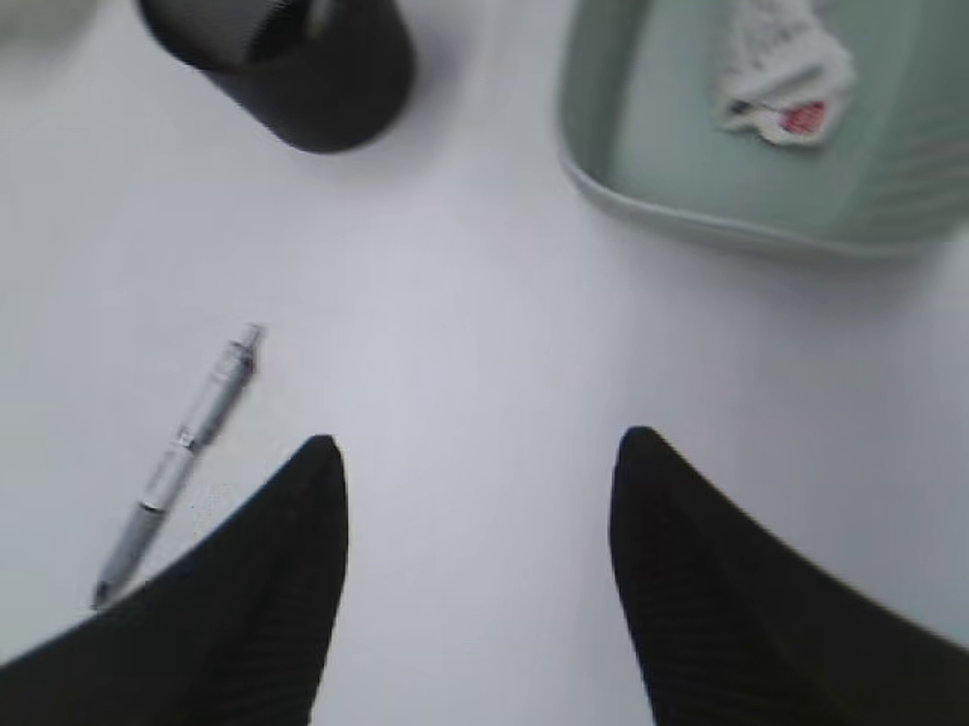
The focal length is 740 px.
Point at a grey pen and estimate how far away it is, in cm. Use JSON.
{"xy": [233, 371], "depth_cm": 33.7}
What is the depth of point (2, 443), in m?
0.355
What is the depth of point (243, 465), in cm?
34.3
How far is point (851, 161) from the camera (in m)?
0.321
